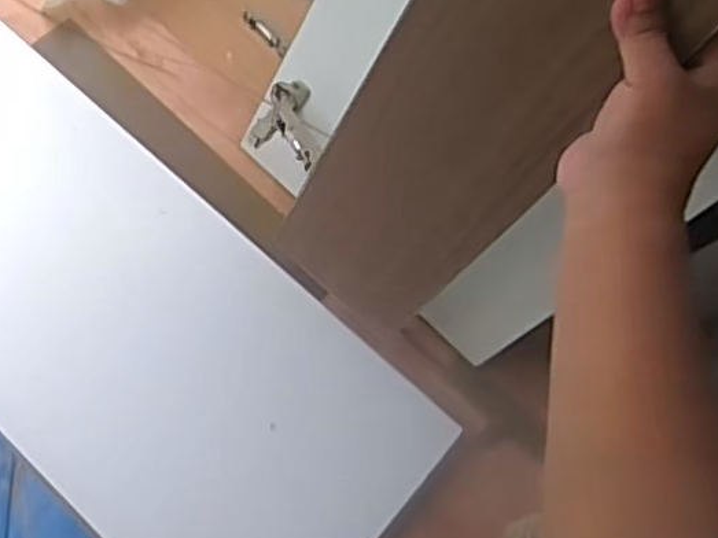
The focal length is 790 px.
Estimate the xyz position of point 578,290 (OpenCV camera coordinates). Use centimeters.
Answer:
(11.4, 1.1, 47.7)

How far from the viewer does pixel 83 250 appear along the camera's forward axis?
0.792 metres

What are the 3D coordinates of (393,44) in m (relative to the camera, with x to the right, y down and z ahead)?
(0.020, -0.162, 0.587)

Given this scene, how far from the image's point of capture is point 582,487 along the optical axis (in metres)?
0.440

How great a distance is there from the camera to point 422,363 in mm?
864

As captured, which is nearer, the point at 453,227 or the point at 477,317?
the point at 453,227

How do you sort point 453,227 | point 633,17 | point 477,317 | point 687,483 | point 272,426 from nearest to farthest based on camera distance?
point 687,483 → point 633,17 → point 453,227 → point 272,426 → point 477,317

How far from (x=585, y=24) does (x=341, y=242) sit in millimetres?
327

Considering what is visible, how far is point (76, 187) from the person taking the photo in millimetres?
807

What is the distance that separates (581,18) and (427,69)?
0.110 metres

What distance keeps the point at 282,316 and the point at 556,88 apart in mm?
360

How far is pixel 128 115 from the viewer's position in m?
0.890

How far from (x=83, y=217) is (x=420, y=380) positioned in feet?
1.297

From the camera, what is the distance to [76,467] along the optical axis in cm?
71.3

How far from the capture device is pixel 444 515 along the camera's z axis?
82.3 cm

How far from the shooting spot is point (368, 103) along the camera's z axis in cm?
62.8

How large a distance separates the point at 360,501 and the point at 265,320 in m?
0.191

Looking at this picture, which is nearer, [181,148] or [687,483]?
[687,483]

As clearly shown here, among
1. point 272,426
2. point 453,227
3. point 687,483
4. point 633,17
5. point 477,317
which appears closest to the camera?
point 687,483

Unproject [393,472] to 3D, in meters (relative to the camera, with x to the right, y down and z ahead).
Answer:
(0.025, 0.191, 0.780)

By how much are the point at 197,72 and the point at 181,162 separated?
11.1 cm

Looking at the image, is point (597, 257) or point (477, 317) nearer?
point (597, 257)

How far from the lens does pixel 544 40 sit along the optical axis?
52.6 centimetres
